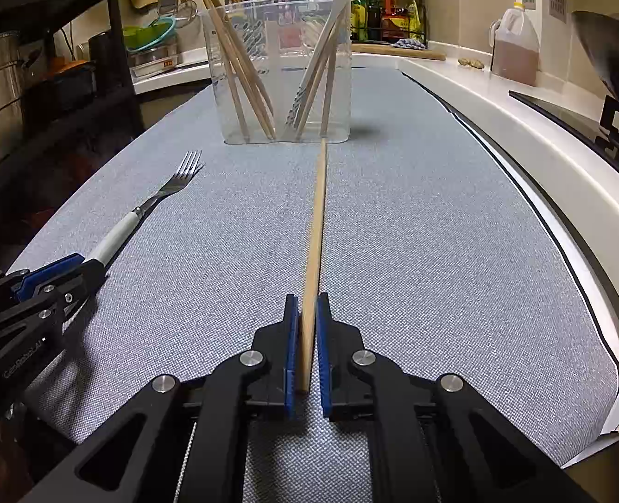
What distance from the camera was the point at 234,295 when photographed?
0.14m

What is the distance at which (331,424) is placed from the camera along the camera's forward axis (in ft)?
0.31

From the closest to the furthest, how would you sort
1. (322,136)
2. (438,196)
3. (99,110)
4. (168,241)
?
(168,241) → (438,196) → (322,136) → (99,110)

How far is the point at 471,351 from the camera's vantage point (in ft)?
0.36

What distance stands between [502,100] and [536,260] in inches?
9.89

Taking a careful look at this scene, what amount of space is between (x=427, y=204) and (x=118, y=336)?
0.710 ft

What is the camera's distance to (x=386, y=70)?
1.999 ft

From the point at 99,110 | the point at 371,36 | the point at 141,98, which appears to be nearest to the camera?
the point at 99,110

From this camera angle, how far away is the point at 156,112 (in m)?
0.75

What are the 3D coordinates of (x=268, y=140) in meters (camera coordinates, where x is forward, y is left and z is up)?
(0.290, 0.045, 0.120)

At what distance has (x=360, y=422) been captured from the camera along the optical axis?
0.308 feet

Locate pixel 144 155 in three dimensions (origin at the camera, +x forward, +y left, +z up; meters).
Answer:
(0.302, 0.210, 0.120)

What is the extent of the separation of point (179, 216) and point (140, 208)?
1.77 inches

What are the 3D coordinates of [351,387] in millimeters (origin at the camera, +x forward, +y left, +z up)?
(76, -12, -40)

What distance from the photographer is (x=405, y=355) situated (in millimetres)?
114

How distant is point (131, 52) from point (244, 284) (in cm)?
136.2

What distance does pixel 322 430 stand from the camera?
0.09 meters

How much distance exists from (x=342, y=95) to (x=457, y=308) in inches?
9.01

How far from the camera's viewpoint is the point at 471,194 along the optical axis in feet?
0.66

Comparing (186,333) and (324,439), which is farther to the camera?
(186,333)

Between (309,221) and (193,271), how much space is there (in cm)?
8.0

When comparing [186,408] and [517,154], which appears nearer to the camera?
[186,408]
